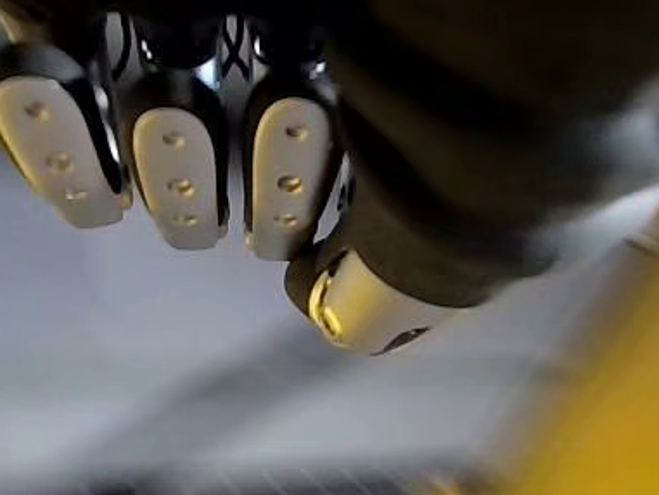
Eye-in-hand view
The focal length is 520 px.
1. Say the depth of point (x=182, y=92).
The distance from the camera to point (x=182, y=92) is 8.9 cm.
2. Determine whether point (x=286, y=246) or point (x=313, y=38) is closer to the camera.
In the depth comparison of point (x=286, y=246) and point (x=313, y=38), the closer one is point (x=313, y=38).
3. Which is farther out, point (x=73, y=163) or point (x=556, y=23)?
For point (x=73, y=163) versus point (x=556, y=23), the deeper object is point (x=73, y=163).
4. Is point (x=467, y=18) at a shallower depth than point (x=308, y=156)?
yes
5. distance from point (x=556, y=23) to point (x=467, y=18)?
The vector from point (x=556, y=23) to point (x=467, y=18) has a length of 0.7 cm.
